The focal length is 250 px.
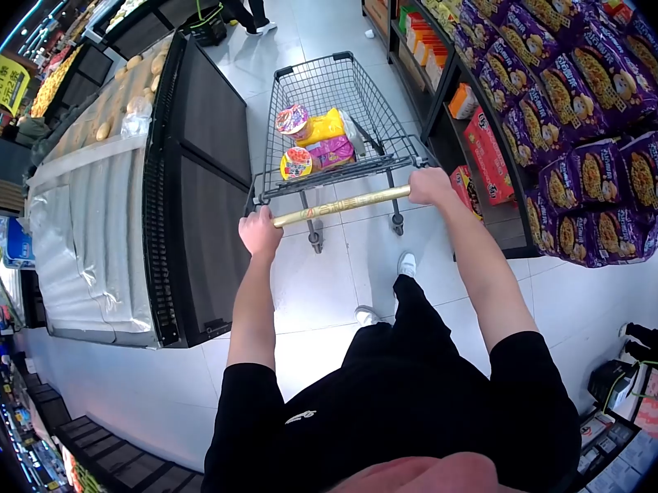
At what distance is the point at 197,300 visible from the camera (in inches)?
32.66

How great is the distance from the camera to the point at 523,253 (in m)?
0.612

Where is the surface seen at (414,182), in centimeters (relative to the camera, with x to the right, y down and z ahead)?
(18.8, -14.1, 51.8)

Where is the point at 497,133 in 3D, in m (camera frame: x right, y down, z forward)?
(0.549, -0.372, 0.626)

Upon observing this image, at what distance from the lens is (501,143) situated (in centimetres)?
62.2

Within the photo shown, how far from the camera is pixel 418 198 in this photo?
1.668ft

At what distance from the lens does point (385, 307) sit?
142.0 cm

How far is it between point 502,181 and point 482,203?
15.2cm

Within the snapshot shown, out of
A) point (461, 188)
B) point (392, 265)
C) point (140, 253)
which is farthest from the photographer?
point (392, 265)

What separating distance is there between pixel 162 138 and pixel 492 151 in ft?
4.148

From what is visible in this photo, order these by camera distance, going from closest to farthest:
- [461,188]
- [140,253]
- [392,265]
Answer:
[140,253] < [461,188] < [392,265]

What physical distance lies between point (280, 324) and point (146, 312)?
2.886 ft

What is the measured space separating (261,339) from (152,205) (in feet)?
2.208

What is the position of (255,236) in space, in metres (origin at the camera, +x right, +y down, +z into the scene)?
(-0.169, -0.022, 0.559)

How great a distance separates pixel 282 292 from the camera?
1.535 m

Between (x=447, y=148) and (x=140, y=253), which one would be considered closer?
(x=140, y=253)

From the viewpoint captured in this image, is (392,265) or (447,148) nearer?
(447,148)

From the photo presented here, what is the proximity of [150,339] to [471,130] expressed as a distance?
1.456m

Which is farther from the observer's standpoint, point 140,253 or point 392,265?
point 392,265

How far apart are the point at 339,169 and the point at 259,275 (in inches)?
14.74

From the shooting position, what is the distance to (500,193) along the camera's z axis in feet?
2.576

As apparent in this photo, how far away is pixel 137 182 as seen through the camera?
719 millimetres

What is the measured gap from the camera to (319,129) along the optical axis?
3.072ft
